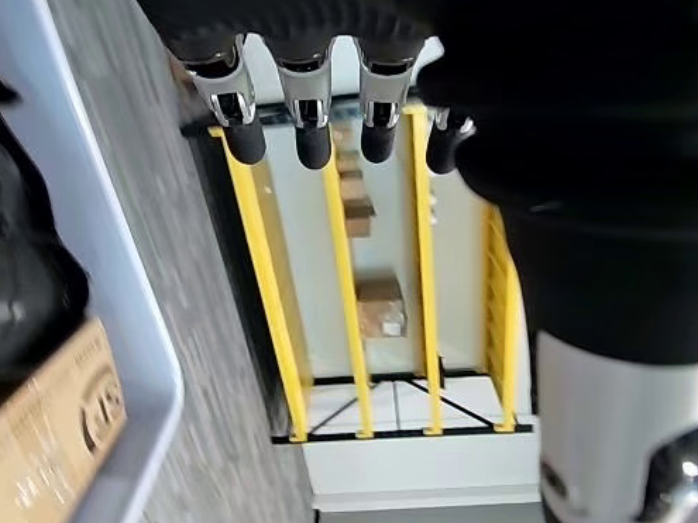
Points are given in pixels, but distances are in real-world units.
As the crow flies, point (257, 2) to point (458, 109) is 4.3 cm.
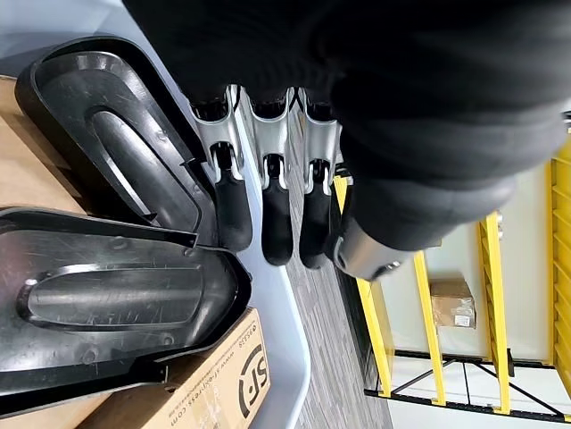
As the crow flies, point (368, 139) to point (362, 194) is 1.6 cm.
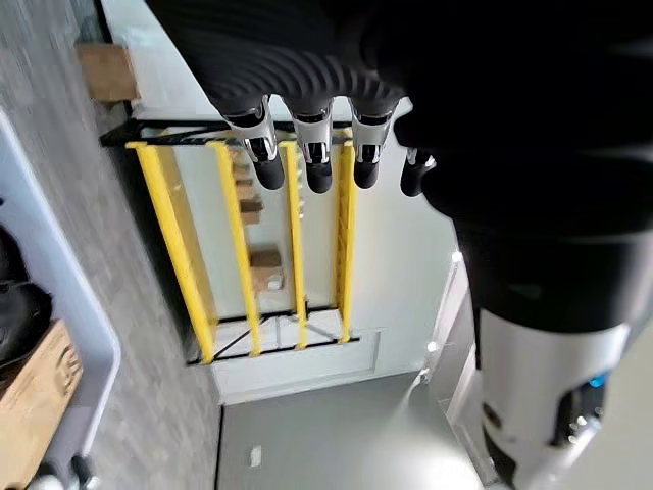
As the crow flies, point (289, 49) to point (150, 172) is 140.9 cm.
